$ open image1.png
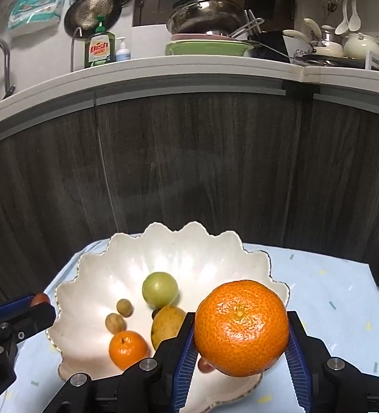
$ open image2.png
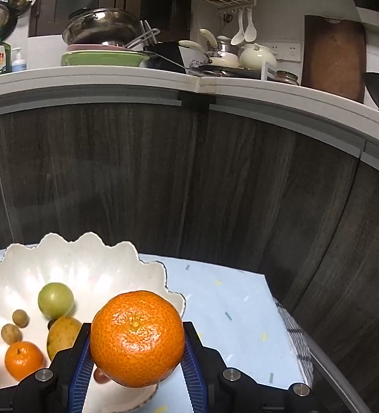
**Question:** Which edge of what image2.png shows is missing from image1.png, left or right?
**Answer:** right

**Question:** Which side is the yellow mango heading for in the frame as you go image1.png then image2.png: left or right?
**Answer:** left

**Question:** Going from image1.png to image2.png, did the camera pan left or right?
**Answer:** right

